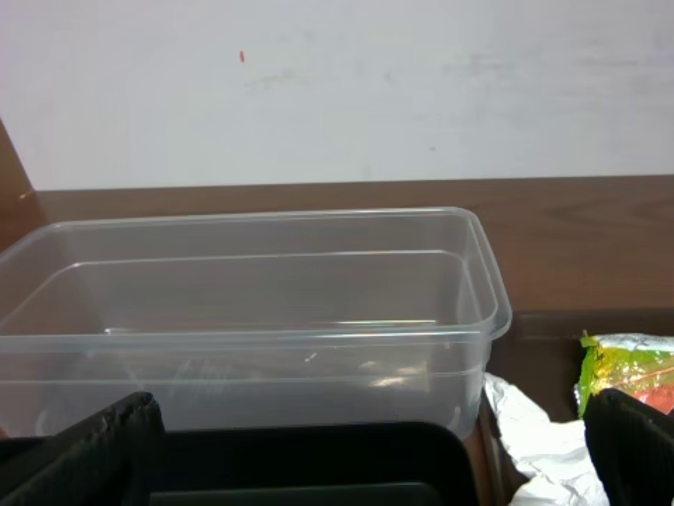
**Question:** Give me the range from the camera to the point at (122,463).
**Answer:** 8.8 cm

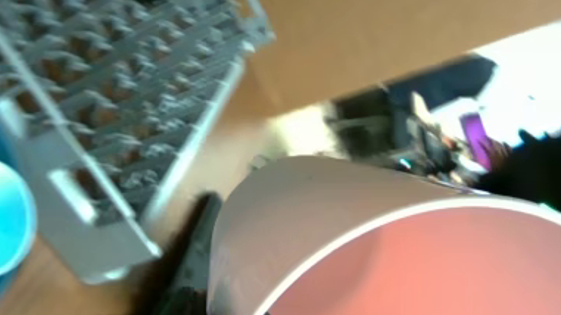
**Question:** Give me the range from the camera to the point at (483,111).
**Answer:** 366.9 cm

